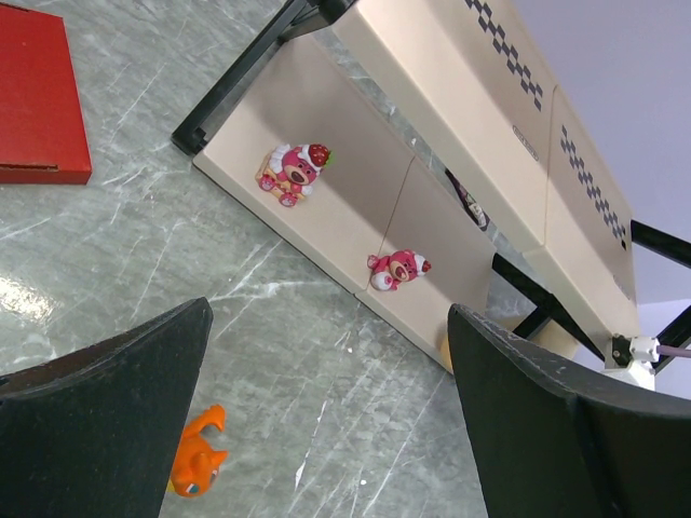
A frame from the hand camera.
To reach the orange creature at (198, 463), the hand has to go left.
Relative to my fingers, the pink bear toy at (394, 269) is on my right.
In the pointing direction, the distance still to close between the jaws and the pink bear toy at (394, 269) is 216 millimeters.
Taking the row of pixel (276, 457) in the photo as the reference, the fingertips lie above it.
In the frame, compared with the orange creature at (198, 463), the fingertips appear higher.
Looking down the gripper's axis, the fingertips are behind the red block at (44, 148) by 171 millimeters.
